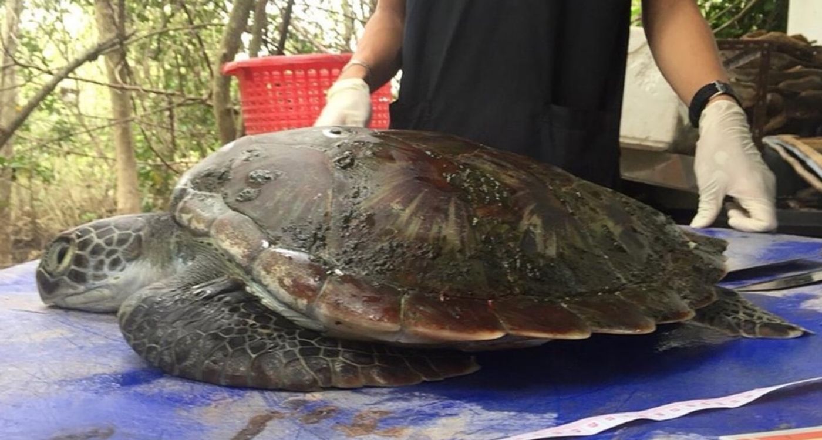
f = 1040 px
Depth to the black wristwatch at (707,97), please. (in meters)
Around 1.543 meters
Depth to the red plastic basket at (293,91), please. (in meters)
Around 2.032 meters
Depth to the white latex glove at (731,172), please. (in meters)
Around 1.525 meters
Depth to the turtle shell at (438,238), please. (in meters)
Around 1.134 meters
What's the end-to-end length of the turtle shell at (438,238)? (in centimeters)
Around 61.0 centimeters
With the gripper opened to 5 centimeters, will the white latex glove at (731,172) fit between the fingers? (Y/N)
N
